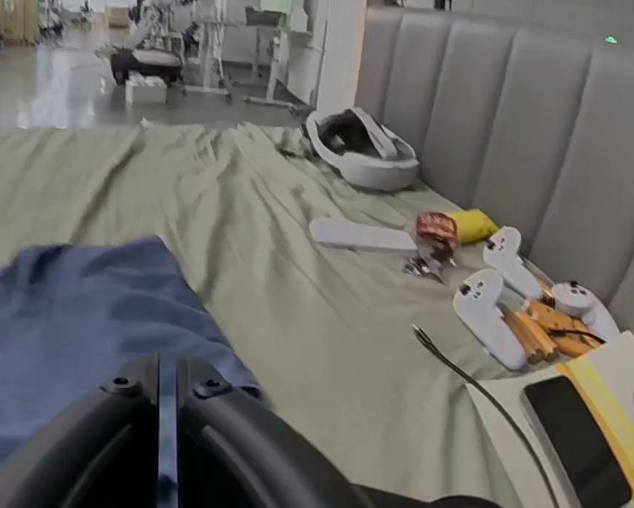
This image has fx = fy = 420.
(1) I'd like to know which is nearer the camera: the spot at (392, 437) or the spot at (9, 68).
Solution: The spot at (392, 437).
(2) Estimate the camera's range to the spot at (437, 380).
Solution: Approx. 39.5 centimeters.
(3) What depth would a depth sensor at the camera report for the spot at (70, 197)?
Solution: Approx. 50.8 centimeters.
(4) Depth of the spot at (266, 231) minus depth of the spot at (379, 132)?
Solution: Approx. -23.3 centimeters.
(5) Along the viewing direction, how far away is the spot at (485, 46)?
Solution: Approx. 65.7 centimeters.
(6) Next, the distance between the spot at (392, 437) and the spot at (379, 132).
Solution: Approx. 59.7 centimeters.
